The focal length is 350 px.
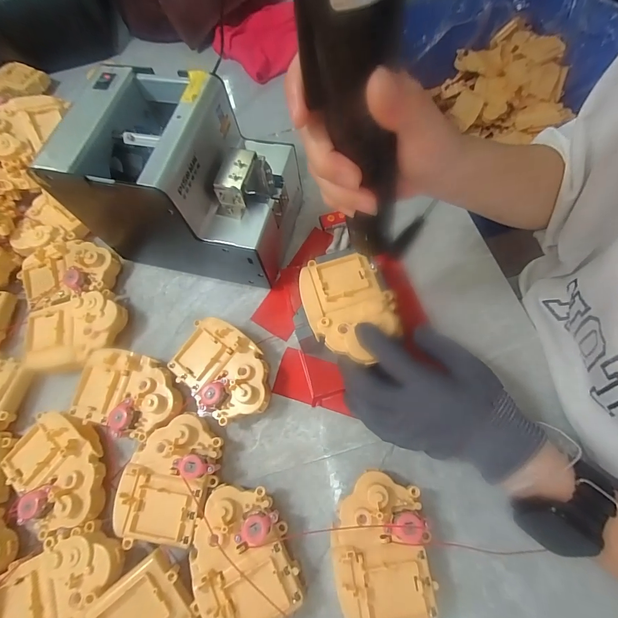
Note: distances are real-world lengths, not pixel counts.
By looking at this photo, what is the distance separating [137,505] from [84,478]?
58 mm

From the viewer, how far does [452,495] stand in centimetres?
28.7

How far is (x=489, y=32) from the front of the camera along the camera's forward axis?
69.6 centimetres

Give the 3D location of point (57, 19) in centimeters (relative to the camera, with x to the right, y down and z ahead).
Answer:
(-37.1, -42.7, 51.5)

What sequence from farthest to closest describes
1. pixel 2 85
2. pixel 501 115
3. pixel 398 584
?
pixel 501 115 → pixel 2 85 → pixel 398 584

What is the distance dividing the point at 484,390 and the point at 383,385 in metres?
0.075

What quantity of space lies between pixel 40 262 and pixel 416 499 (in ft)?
1.450

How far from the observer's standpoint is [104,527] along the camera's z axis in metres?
0.289

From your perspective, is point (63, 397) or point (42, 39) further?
point (42, 39)

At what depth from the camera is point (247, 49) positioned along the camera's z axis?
52.1cm

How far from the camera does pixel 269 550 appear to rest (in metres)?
0.263

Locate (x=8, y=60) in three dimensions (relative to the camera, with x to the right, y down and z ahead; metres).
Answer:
(-0.470, -0.388, 0.545)

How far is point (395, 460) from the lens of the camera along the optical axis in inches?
11.85

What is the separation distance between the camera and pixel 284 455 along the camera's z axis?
31.3 cm

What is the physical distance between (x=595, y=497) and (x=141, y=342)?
1.318ft

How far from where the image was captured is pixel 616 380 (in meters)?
0.238

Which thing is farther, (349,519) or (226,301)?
(226,301)

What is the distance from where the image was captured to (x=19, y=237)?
15.52 inches

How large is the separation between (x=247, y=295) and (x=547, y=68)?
2.447 ft

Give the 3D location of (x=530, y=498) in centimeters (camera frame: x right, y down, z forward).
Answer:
(15.7, 13.4, 24.7)

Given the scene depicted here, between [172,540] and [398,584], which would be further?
[172,540]

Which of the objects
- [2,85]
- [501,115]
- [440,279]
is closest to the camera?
[440,279]

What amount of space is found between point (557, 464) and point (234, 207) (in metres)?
0.326
